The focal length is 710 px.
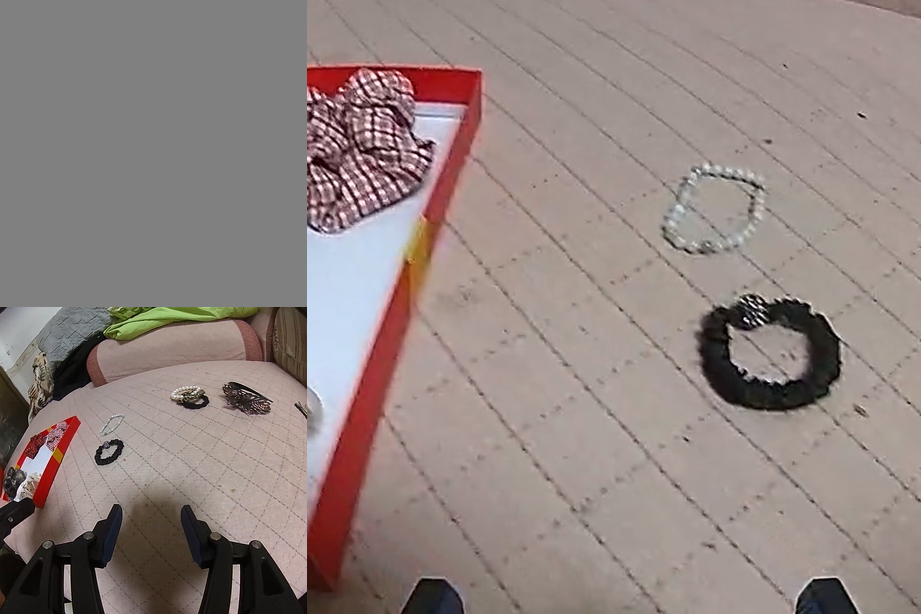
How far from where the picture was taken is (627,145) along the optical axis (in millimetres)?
356

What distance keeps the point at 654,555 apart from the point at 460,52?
0.335 m

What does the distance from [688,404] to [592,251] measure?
8.6 cm

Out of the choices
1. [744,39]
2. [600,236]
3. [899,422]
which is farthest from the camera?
[744,39]

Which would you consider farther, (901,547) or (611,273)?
(611,273)

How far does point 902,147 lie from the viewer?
0.386 metres

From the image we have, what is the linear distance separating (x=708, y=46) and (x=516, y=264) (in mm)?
239

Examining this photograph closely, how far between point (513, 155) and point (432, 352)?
0.419 feet

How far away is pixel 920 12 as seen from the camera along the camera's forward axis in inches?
22.51

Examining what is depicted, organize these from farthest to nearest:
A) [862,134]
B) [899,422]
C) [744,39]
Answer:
[744,39] → [862,134] → [899,422]

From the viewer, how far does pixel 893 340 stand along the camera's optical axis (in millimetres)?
281

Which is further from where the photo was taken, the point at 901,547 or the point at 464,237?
the point at 464,237

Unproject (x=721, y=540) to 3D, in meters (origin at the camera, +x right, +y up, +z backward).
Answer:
(0.033, -0.072, -0.211)

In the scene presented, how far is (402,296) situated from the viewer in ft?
0.797

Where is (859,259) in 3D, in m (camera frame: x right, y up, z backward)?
(0.112, 0.024, -0.316)

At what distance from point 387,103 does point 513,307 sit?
0.394 ft

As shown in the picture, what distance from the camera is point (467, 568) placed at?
19.7cm

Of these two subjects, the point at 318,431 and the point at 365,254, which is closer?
the point at 318,431

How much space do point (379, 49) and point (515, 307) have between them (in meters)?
0.249

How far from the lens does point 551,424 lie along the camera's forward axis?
9.35 inches

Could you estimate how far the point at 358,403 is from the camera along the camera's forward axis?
8.03 inches

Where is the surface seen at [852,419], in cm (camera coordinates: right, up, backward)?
(8.8, -4.0, -25.0)

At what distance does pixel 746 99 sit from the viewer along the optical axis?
39.9 centimetres
